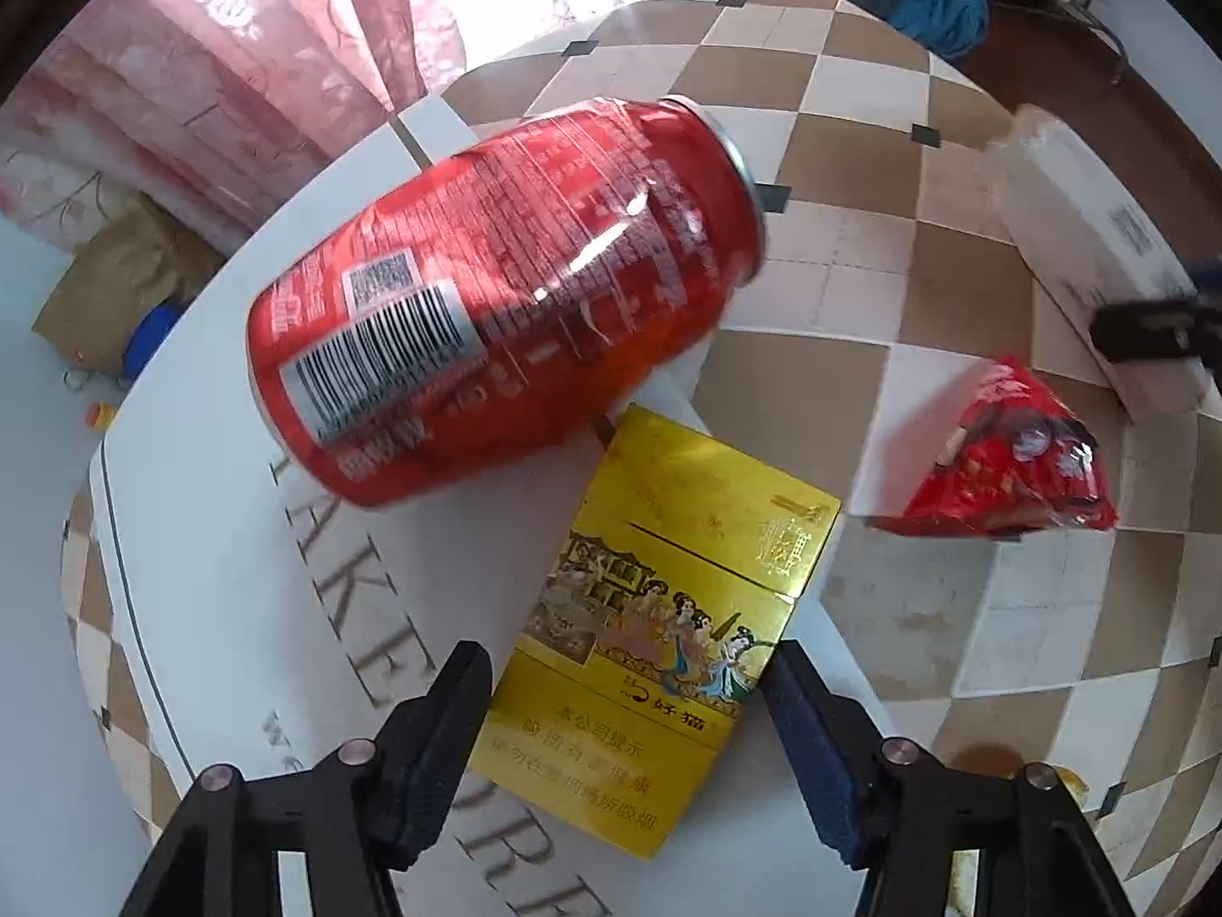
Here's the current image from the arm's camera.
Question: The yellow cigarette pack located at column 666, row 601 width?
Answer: approximately 5.1 cm

